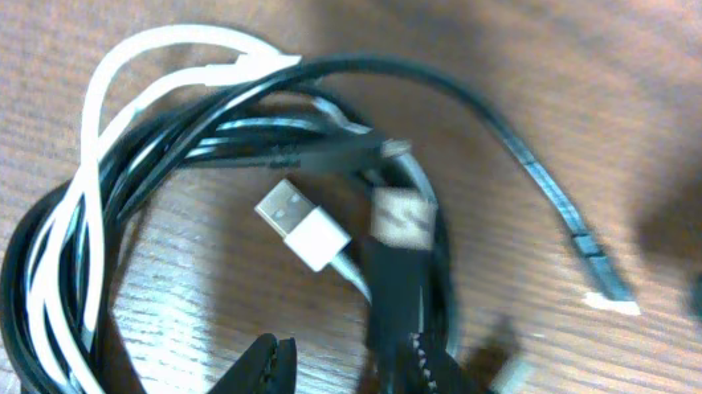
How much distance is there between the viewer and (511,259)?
0.134 meters

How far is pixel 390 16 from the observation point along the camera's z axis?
0.133 meters

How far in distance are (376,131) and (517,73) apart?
0.050 meters

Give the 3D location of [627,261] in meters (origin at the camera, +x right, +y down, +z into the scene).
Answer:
(0.090, 0.021, 0.139)

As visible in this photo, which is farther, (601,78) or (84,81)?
(601,78)

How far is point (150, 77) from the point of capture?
0.404 ft

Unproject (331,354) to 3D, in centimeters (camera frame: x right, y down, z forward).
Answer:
(-0.6, 4.7, 12.6)

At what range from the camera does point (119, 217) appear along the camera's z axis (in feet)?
0.383

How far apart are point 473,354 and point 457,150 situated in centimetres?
6.3

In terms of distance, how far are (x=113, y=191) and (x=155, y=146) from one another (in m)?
0.017

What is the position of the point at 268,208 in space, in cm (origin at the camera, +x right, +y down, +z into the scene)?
(-2.4, 0.3, 12.5)

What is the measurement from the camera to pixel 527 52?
138 mm

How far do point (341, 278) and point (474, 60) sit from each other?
0.261 feet

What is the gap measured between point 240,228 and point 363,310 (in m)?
0.044

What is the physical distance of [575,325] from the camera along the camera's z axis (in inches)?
5.35

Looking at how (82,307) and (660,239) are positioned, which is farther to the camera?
(660,239)

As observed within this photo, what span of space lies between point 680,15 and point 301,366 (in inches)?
6.65

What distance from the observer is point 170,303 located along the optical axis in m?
0.121

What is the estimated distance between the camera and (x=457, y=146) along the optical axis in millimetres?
134

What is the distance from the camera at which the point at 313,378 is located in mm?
125
